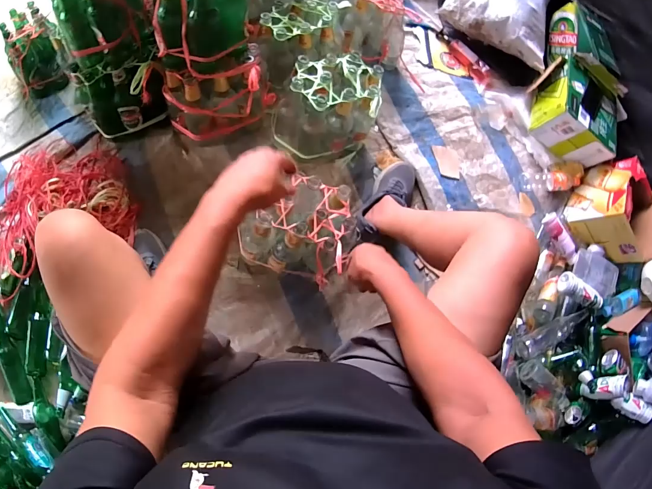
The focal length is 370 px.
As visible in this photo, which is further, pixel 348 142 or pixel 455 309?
pixel 348 142

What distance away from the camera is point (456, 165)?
105.7cm

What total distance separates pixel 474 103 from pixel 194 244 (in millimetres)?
1110

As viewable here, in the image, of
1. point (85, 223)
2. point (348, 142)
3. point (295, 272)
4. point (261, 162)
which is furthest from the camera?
point (348, 142)

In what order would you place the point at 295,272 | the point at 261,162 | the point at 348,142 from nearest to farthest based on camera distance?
the point at 261,162 → the point at 295,272 → the point at 348,142

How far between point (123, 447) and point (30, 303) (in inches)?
30.08

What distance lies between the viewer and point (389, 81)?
41.89 inches

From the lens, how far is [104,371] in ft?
0.98

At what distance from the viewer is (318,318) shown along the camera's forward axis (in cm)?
89.7

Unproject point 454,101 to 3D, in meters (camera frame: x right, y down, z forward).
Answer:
(0.434, -0.465, 1.103)

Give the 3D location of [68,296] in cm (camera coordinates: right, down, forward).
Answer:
(-28.2, 5.9, 33.4)

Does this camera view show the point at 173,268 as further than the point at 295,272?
No

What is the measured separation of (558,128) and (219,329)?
46.18 inches

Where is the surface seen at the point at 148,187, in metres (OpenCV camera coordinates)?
(-0.455, -0.148, 0.867)

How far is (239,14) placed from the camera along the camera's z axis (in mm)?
614

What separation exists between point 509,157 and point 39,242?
1.26 meters

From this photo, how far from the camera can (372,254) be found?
586 mm

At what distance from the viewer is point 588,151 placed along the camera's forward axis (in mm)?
989

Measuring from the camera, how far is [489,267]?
485 mm

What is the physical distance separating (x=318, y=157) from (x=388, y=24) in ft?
1.46

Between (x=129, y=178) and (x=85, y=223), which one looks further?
(x=129, y=178)

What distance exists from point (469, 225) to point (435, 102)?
2.223 ft

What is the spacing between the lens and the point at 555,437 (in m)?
0.79
